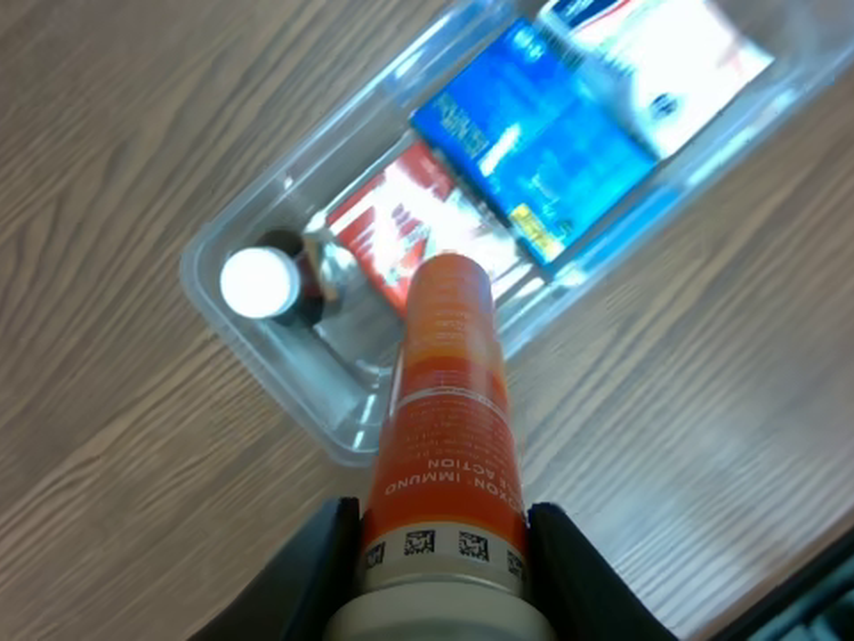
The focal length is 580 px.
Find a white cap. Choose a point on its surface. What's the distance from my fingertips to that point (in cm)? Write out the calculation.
Where the fingertips would meet: at (431, 526), depth ≈ 9.5 cm
White cap: at (260, 282), depth ≈ 24.1 cm
Forward = object depth − fingertip depth = 24.1 − 9.5 = 14.6 cm
Right of the fingertips ≈ -7.3 cm
Down from the fingertips ≈ -5.0 cm
Straight-line distance = √(forward² + right² + down²) = √(14.6² + (-7.3)² + (-5.0)²) = 17.1 cm
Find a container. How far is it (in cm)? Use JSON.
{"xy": [322, 364], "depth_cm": 35.6}
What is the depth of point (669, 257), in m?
0.359
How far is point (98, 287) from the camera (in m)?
0.355
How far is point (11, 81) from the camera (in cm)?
34.2
